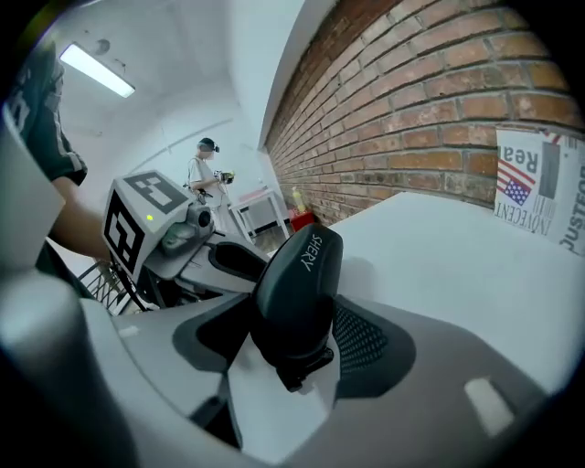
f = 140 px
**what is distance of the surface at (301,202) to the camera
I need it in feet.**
4.0 feet

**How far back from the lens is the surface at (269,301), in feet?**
0.3 feet

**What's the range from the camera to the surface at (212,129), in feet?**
6.1 feet

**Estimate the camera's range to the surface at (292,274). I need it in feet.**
0.4 feet

